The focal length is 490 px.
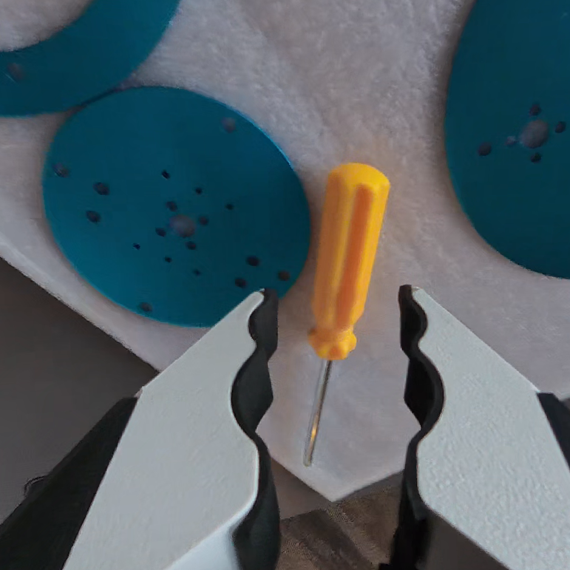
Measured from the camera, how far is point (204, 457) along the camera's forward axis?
0.080m

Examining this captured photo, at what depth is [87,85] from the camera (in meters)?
0.146

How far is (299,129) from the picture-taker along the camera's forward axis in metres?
0.149

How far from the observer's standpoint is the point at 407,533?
7.3cm

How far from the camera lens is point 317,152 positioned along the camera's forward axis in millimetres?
152

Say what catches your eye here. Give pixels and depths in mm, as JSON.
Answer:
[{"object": "untouched orange screwdriver", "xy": [346, 258], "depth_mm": 151}]
